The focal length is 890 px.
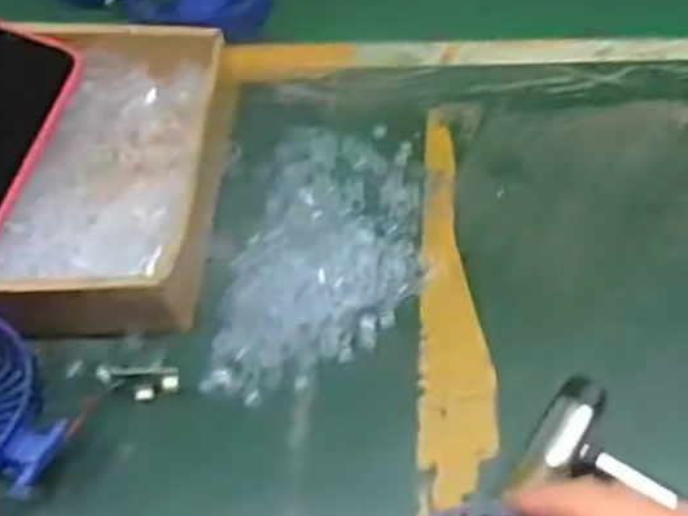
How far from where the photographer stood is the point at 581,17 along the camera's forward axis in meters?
0.94

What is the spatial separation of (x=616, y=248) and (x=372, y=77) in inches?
7.35

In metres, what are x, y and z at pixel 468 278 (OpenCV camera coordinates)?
(0.068, 0.011, 0.486)

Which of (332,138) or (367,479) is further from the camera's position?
(332,138)

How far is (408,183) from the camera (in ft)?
1.68

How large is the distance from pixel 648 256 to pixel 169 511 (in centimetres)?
27.2

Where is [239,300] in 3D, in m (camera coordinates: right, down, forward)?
(-0.052, 0.020, 0.486)

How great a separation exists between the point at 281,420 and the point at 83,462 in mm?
93

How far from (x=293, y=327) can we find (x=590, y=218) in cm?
17.4

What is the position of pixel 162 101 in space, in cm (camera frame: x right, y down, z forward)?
(-10.2, -9.2, 53.7)

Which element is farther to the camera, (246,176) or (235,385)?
(246,176)

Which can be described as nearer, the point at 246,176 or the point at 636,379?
the point at 636,379

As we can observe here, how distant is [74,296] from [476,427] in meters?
0.21

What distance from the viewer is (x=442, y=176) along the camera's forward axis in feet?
1.69

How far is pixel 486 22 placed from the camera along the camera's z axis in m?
0.96

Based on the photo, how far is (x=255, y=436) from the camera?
0.46m

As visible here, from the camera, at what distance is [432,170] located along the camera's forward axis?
20.30 inches

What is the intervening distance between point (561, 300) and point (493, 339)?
0.04 m

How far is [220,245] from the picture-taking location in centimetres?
50.7

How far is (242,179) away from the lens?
1.733 feet

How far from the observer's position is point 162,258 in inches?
18.37
